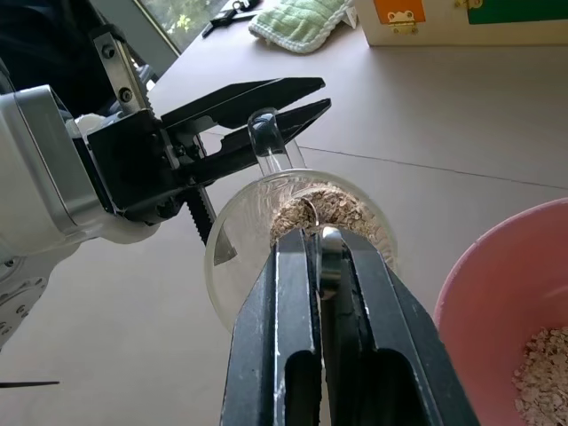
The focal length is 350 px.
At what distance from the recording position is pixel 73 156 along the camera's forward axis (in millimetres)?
115

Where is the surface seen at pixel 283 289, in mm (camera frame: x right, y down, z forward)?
(1, 14, 69)

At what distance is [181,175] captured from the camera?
149mm

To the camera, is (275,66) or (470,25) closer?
(470,25)

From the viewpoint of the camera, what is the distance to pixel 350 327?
6.4 cm

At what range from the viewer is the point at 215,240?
0.142m

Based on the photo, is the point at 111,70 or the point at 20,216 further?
the point at 111,70

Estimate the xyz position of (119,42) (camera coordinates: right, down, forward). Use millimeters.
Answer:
(-69, -75, 151)

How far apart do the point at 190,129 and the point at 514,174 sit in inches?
7.94

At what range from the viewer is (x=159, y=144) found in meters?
0.140

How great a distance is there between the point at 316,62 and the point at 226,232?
0.349 meters

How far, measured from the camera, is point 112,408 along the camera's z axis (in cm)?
27.9

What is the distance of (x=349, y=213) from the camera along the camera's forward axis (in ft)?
0.441

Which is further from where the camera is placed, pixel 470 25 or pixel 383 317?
pixel 470 25

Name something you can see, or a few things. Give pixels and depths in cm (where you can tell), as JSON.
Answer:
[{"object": "pink bowl", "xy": [497, 302]}, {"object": "spoon", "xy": [329, 264], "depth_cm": 7.1}, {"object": "glass mug", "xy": [243, 232]}]

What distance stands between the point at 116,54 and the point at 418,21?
270 mm

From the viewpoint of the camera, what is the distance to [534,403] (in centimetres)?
15.1

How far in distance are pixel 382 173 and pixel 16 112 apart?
23.6 centimetres
